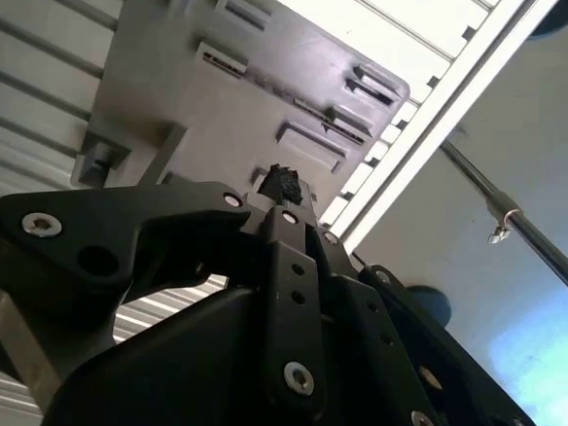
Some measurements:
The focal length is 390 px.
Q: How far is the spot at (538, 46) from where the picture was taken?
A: 41.8 inches
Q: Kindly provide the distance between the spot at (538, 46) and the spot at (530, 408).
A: 75.0 inches
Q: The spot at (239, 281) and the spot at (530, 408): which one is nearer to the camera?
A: the spot at (239, 281)
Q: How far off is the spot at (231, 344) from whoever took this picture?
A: 2.8 inches
